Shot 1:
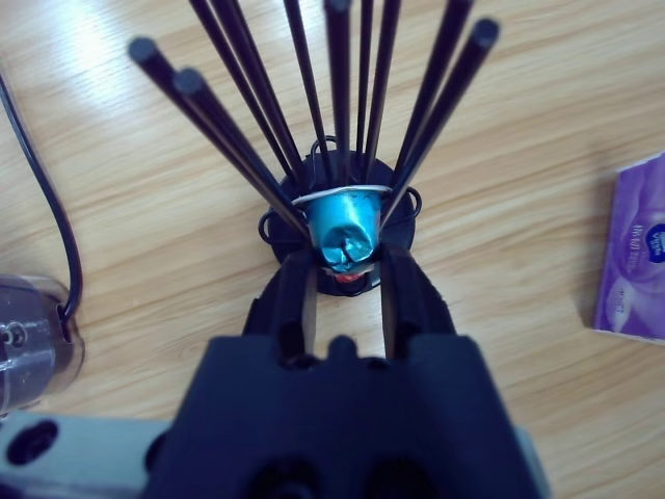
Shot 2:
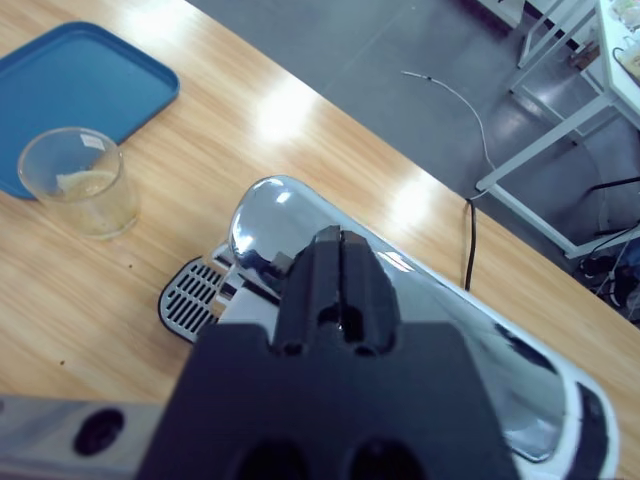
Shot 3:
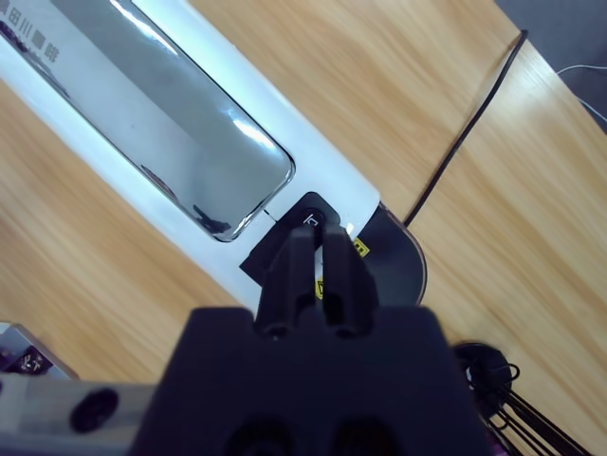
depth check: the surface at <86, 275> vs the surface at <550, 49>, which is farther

the surface at <550, 49>

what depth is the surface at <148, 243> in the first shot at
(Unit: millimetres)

238 mm

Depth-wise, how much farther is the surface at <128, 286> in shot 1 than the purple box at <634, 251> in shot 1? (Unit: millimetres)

37 mm

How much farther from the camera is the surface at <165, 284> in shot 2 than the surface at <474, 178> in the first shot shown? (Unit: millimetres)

57 mm

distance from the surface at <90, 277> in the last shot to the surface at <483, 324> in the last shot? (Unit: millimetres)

489 mm

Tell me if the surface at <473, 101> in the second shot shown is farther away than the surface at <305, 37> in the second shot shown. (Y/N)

Y

